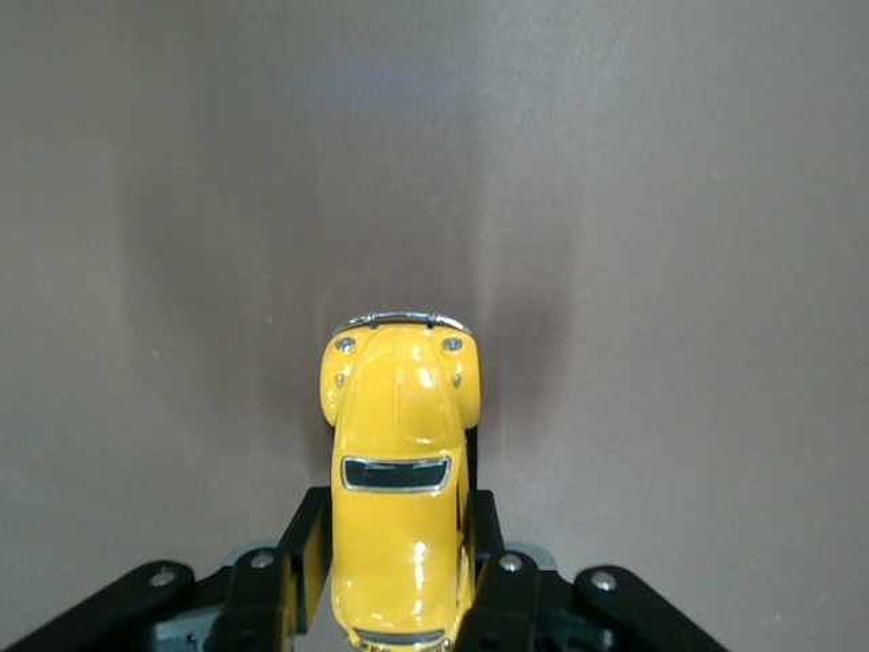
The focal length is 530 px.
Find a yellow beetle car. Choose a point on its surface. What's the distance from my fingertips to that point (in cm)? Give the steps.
Where the fingertips would meet: at (403, 519), depth ~ 16.4 cm
Yellow beetle car: at (399, 372), depth ~ 13.8 cm
Ahead = object depth - fingertip depth = 13.8 - 16.4 = -2.6 cm
Right of the fingertips ~ 0.1 cm
Down from the fingertips ~ -4.8 cm
Total distance = sqrt(ahead**2 + right**2 + down**2) = sqrt((-2.6)**2 + 0.1**2 + (-4.8)**2) = 5.5 cm
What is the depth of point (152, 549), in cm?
17.7
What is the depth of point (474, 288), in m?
0.16
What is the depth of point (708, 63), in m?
0.15
